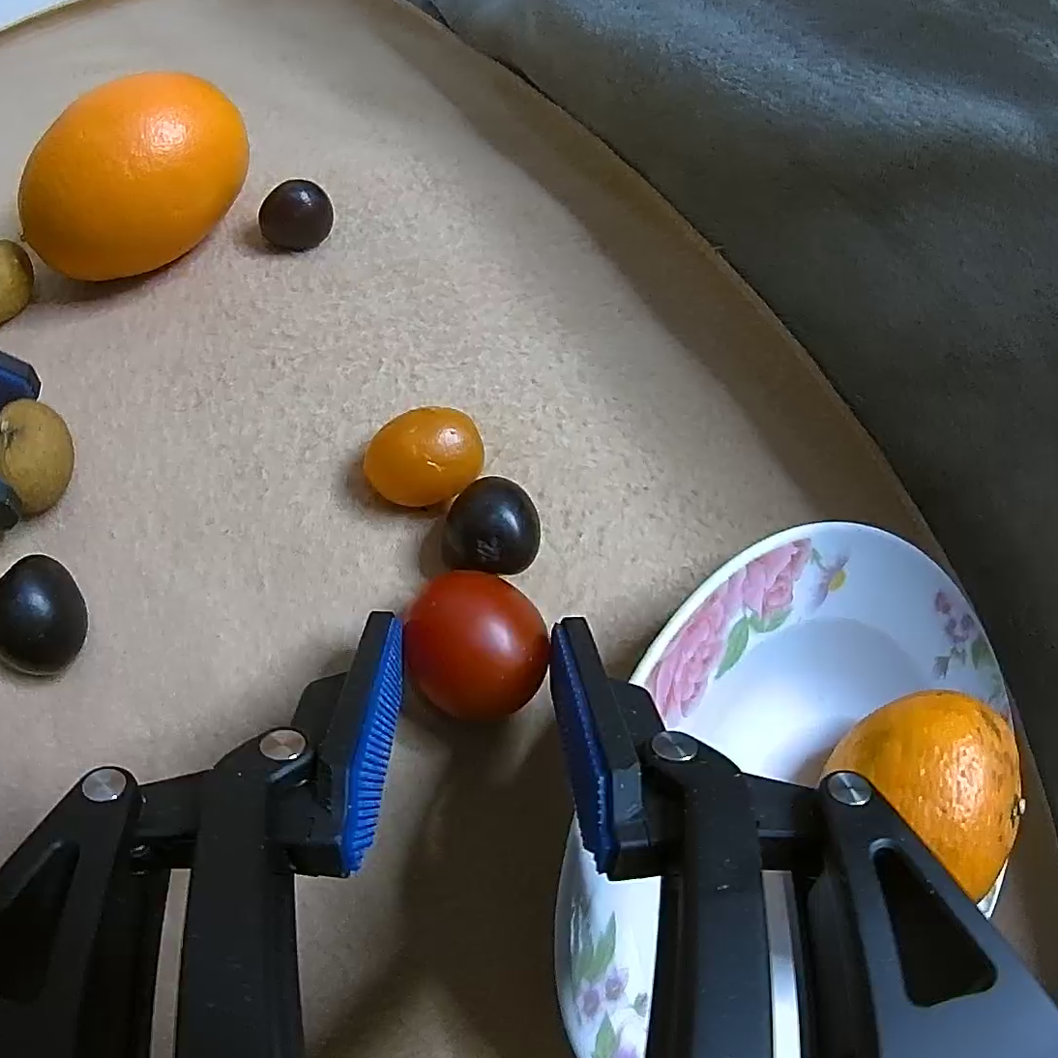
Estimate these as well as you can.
| the tomato located at (474,641)_width (centimeters) | 3.1 |
| the dark fruit located at (33,615) vs the orange located at (130,179) nearer camera | dark fruit |
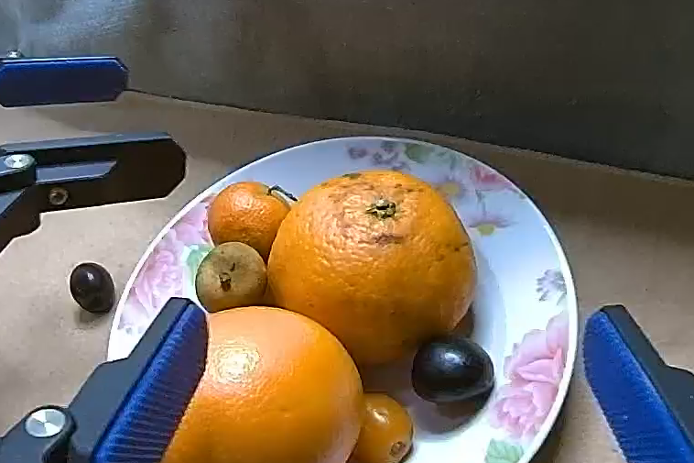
| the dark round fruit located at (450,368)_width (centimeters) | 2.6 |
